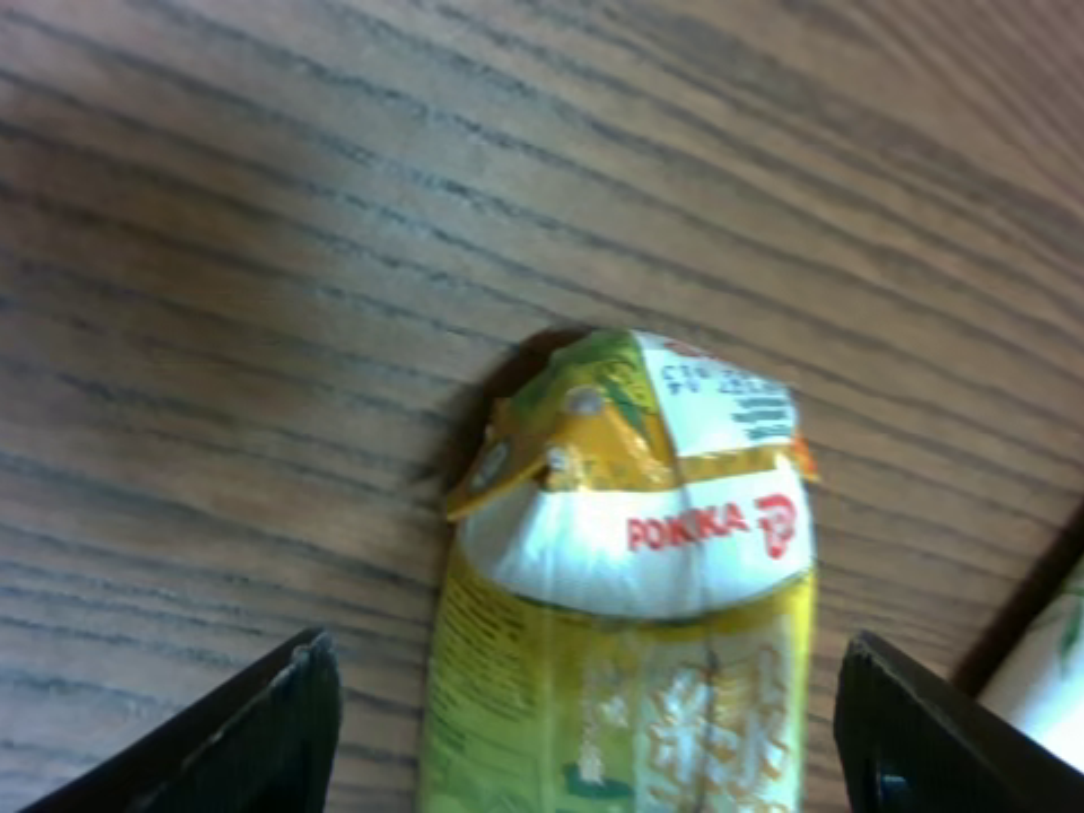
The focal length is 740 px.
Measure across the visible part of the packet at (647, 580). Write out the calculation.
Actual span ≈ 5.6 cm
Endpoints: (451, 565), (814, 594)
Span in the image = sqrt((814 - 451)^2 + (594 - 565)^2) = 364 px
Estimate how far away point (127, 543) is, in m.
0.110
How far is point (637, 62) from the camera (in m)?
0.130
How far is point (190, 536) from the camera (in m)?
0.113
